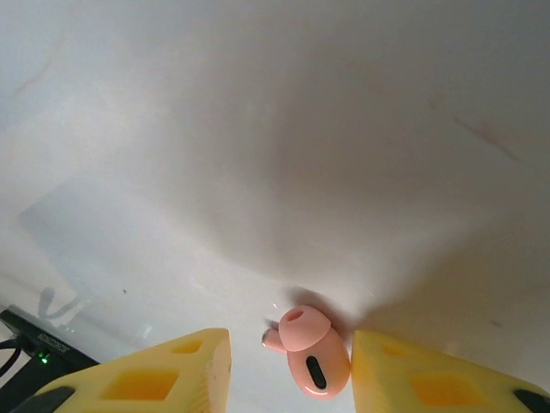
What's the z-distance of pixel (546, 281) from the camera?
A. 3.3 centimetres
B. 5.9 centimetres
B
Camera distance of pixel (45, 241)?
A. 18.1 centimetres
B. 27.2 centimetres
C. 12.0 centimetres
A
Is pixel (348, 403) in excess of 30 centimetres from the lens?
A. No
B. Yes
A
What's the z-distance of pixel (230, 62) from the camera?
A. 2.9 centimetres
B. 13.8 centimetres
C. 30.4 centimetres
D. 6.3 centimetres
D
